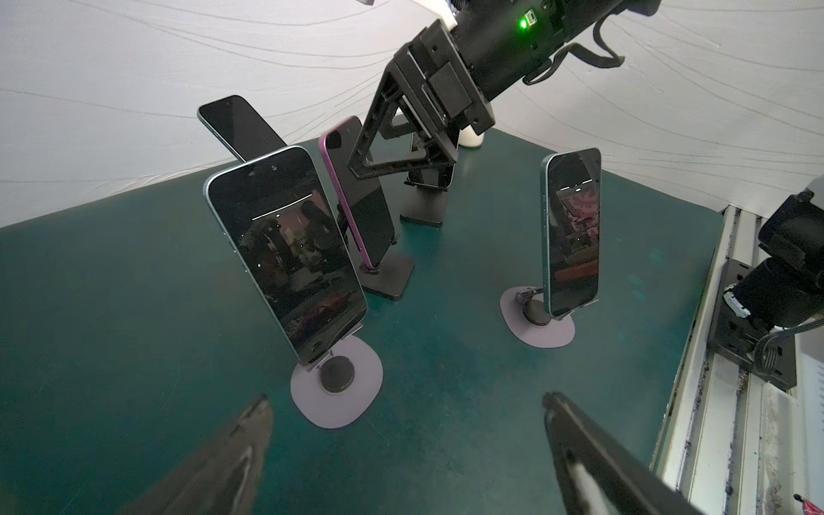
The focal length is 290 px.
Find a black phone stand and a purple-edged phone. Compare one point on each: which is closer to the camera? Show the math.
Black phone stand: pixel (425, 208), depth ~ 48.3 cm
Purple-edged phone: pixel (362, 199), depth ~ 31.2 cm
Depths: 31.2 < 48.3
Answer: purple-edged phone
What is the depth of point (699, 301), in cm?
37.9
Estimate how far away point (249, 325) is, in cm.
31.6
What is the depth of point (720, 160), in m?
0.544
